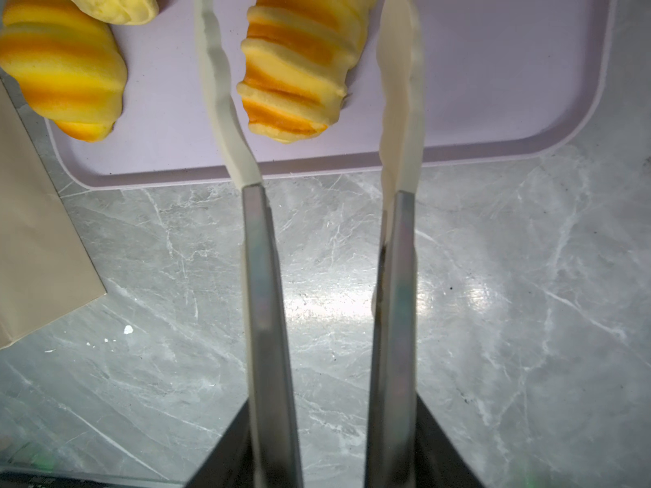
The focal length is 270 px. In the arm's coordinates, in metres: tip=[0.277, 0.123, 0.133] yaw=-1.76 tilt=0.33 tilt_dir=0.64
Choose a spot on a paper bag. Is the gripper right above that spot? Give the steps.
Paper bag: pixel (9, 270)
Where the gripper would land: (368, 266)
Gap right in the image ≈ -0.263 m
Gap up in the image ≈ -0.002 m
Image right, in the arm's axes = (cos(yaw), sin(yaw)) = (cos(-1.76), sin(-1.76)) = (-0.188, -0.982)
Image up, in the arm's axes = (-sin(yaw), cos(yaw)) = (0.982, -0.188)
Move = gap right · image right + gap up · image up = -0.263 · (-0.188, -0.982) + (-0.002) · (0.982, -0.188) = (0.047, 0.259) m
Goal = tip + move = (0.277, 0.123) + (0.047, 0.259) = (0.324, 0.382) m
Distance to move = √(0.047² + 0.259²) = 0.263 m
Lined up (within 0.02 m)? 0.263 ≥ 0.02, so no
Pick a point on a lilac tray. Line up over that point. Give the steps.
Lilac tray: pixel (516, 58)
Where the gripper would land: (368, 266)
Gap right in the image ≈ 0.081 m
Gap up in the image ≈ 0.126 m
Image right, in the arm's axes = (cos(yaw), sin(yaw)) = (cos(-1.76), sin(-1.76)) = (-0.188, -0.982)
Image up, in the arm's axes = (-sin(yaw), cos(yaw)) = (0.982, -0.188)
Move = gap right · image right + gap up · image up = 0.081 · (-0.188, -0.982) + 0.126 · (0.982, -0.188) = (0.109, -0.103) m
Goal = tip + move = (0.277, 0.123) + (0.109, -0.103) = (0.386, 0.020) m
Distance to move = √(0.109² + (-0.103)²) = 0.150 m
Lined up already (within 0.02 m)? 0.150 ≥ 0.02, so no
